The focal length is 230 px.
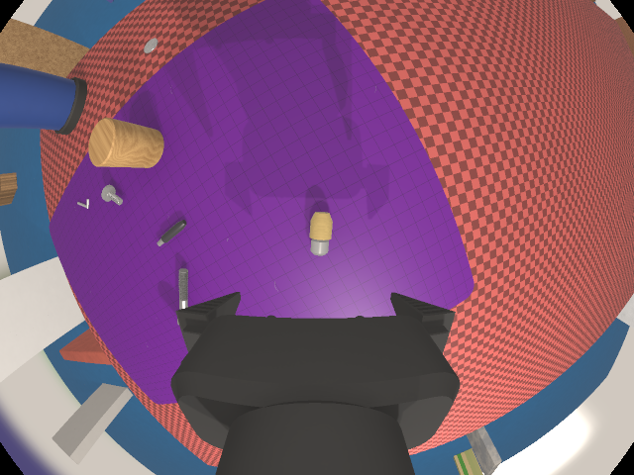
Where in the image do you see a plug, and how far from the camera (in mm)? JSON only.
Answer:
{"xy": [320, 233], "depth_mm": 184}

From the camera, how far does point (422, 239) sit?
0.199 meters

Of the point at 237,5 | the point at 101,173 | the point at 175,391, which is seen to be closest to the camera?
the point at 175,391

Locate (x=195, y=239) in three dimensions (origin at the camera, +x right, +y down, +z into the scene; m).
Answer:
(-0.119, 0.002, 0.209)

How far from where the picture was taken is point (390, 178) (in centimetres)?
18.9

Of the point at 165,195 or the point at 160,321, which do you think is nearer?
the point at 165,195

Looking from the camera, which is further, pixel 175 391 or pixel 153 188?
pixel 153 188

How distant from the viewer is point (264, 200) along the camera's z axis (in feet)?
0.649

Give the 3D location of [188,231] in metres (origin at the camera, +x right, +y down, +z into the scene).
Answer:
(-0.126, -0.006, 0.207)

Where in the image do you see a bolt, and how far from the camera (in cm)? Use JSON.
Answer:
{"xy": [183, 289], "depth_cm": 20.9}

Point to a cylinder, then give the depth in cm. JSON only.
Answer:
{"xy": [124, 144], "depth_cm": 13.5}

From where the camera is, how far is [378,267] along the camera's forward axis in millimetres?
207

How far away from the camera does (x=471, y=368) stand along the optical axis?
23.3 cm

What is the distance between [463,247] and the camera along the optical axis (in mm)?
199

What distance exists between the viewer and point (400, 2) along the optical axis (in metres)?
0.146

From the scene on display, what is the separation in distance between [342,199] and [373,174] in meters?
0.035

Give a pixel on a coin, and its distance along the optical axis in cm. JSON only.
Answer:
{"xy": [151, 46], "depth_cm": 16.0}

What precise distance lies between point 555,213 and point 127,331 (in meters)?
0.602

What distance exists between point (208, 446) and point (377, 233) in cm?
52.2

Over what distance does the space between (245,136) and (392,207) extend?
0.470ft

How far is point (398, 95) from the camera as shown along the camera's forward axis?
17.3 centimetres
